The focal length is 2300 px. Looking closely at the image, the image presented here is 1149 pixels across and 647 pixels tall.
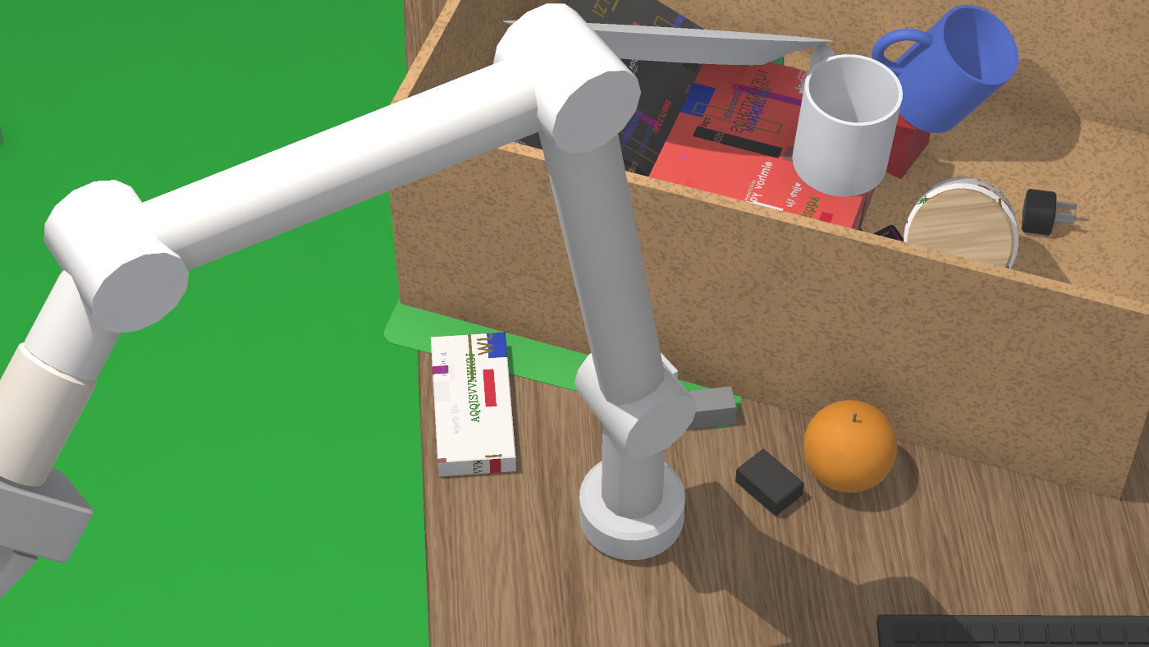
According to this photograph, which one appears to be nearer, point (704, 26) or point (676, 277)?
point (676, 277)

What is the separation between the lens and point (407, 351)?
2.73 meters

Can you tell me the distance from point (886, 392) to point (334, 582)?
0.94m

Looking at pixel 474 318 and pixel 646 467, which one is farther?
pixel 474 318

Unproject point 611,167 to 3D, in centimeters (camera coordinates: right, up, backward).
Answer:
(2.3, 9.5, -140.4)

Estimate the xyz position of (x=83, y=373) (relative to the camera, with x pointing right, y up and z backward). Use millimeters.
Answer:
(-285, -29, -1335)

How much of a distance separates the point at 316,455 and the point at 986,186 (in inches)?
42.23

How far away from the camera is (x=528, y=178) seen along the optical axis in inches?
68.07

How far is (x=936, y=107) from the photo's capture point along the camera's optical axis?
75.82 inches

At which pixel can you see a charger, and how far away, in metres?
(1044,212), 1.924 metres

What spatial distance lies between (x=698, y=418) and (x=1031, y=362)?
271 mm

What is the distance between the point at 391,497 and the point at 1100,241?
0.97 metres

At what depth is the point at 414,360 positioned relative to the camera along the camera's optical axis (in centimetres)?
272.6

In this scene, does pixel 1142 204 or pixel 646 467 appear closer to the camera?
pixel 646 467

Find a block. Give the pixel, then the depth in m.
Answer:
(769, 482), 1.770 m

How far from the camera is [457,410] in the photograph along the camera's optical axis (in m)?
1.81

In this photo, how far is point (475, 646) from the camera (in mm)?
1702

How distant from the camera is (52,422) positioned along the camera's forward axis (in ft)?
4.38

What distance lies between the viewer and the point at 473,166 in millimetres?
1740
